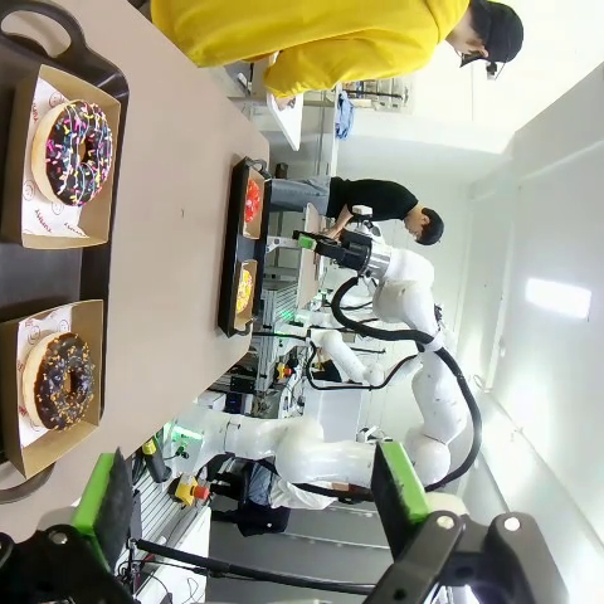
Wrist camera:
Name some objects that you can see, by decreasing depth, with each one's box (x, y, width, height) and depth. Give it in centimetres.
- brown cardboard box: [234, 260, 24, 71]; 103.4 cm
- brown cardboard box: [242, 169, 24, 71]; 102.9 cm
- yellow donut: [237, 269, 16, 44]; 101.6 cm
- black serving tray: [218, 157, 54, 180]; 94.4 cm
- brown cardboard box: [1, 65, 120, 184]; 42.3 cm
- chocolate donut with sprinkles: [23, 332, 73, 98]; 38.2 cm
- chocolate donut with sprinkles: [31, 101, 82, 105]; 34.8 cm

